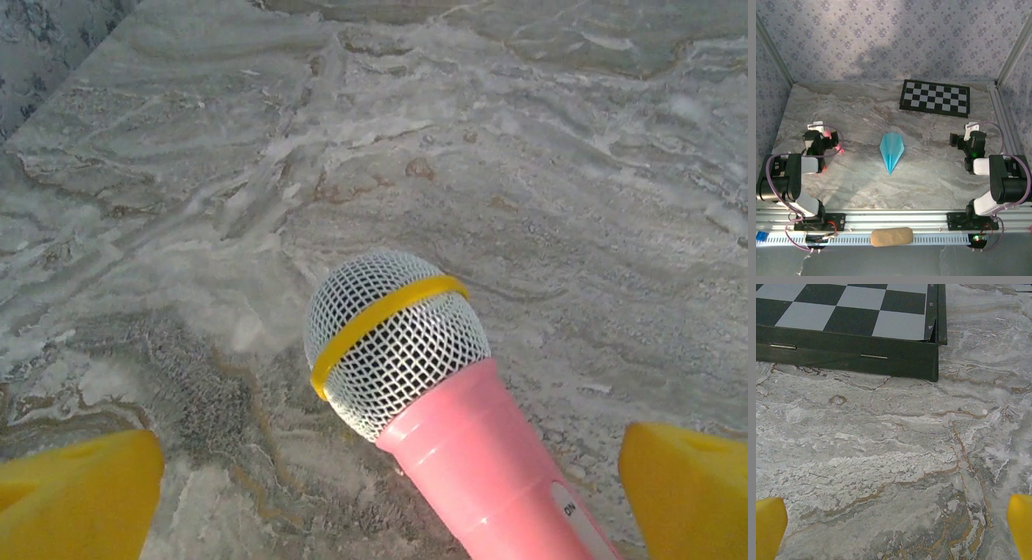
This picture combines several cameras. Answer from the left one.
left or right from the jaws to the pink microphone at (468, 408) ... Right.
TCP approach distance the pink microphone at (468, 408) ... 1.7 centimetres.
